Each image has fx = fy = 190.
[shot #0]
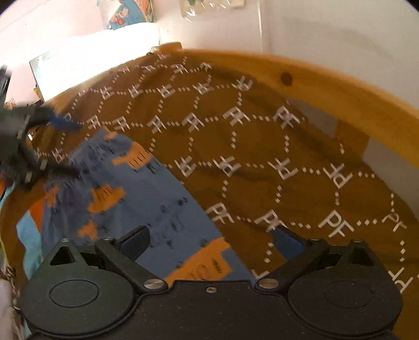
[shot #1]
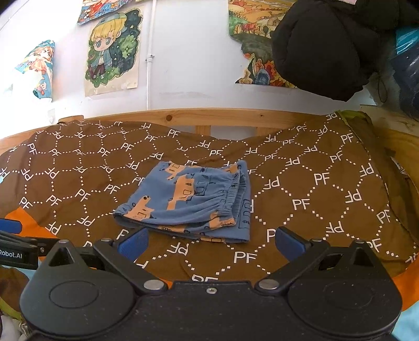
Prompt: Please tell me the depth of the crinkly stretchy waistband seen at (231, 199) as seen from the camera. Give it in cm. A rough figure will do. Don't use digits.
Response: Thirty centimetres.

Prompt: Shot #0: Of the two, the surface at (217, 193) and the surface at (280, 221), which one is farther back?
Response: The surface at (217, 193).

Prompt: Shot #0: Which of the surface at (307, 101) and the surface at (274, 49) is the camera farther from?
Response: The surface at (274, 49).

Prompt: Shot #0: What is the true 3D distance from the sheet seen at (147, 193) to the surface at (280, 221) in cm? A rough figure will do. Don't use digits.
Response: Nineteen centimetres.

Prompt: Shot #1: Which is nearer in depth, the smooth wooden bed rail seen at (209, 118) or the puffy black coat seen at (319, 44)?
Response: The puffy black coat.

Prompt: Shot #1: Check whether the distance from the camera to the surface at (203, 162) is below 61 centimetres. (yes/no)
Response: Yes.

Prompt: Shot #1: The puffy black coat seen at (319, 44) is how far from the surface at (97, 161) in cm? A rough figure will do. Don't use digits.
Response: Fifty-eight centimetres.

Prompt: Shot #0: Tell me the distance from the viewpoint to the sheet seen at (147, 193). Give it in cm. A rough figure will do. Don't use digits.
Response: Twenty-seven centimetres.

